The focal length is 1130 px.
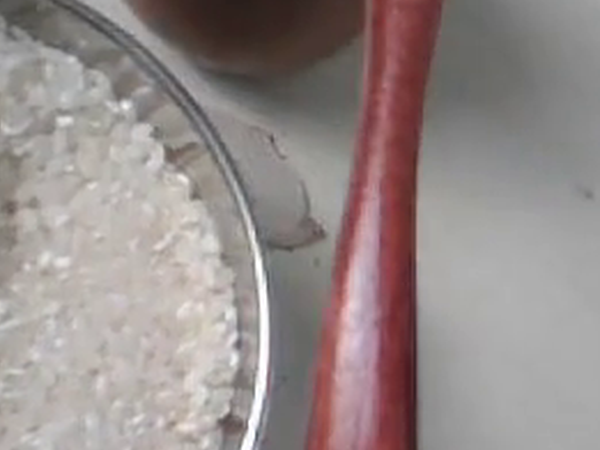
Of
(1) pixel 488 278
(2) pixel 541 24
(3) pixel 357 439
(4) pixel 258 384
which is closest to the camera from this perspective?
(3) pixel 357 439

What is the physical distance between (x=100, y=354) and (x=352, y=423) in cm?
11.5

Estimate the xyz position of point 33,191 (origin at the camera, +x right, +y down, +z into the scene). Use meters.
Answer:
(-0.051, -0.006, 0.223)

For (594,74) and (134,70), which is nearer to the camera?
(134,70)

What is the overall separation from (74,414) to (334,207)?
10.0cm

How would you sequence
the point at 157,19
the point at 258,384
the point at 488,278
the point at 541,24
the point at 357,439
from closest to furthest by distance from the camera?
the point at 357,439 → the point at 258,384 → the point at 157,19 → the point at 488,278 → the point at 541,24

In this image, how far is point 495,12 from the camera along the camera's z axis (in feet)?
1.013

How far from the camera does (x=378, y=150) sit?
116mm

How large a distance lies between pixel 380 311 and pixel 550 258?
0.643 ft

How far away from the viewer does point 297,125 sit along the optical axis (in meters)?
0.287

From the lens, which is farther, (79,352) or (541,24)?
(541,24)

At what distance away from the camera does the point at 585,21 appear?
1.033 ft

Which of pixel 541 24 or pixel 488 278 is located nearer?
pixel 488 278

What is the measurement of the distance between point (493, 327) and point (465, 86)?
0.214 feet

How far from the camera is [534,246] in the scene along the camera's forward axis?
0.968 ft

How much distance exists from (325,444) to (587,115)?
0.730ft

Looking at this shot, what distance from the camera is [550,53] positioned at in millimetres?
310

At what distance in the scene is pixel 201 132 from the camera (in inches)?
8.42

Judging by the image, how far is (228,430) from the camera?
8.26 inches

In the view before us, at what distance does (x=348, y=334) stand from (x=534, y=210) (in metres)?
0.198

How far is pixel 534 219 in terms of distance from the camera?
0.974 feet

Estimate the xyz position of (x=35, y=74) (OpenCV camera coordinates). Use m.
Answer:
(-0.050, -0.029, 0.220)

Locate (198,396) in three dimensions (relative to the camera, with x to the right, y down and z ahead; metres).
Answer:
(-0.019, 0.032, 0.211)
